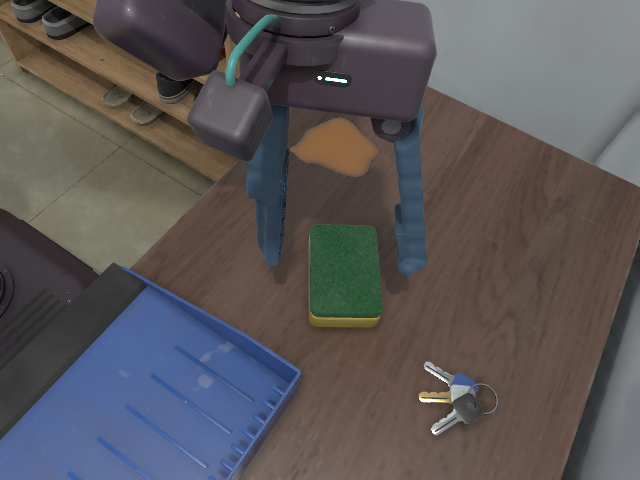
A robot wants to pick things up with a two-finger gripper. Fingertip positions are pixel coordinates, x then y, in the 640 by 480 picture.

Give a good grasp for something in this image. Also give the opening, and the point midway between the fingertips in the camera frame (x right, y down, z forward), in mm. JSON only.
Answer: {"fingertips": [[297, 277], [386, 280]], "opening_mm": 87, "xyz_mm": [21, 37, 469]}

